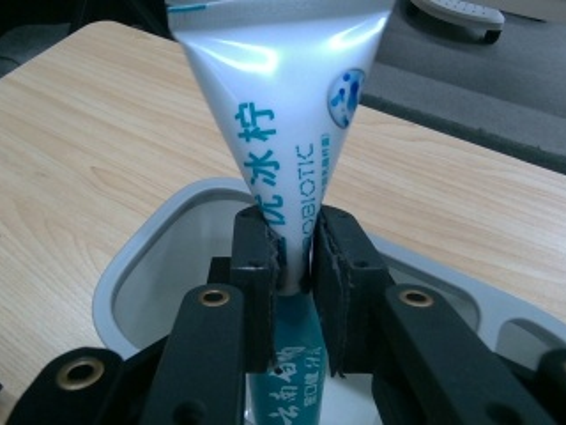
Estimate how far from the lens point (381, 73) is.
Around 137.8 centimeters.
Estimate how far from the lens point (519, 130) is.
Around 124.3 centimeters.
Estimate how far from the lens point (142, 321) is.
Around 14.3 centimeters.
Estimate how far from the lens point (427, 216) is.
Around 28.9 centimeters.
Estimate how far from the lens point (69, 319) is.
Around 22.2 centimeters.
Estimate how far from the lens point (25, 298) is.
Around 22.7 centimeters.
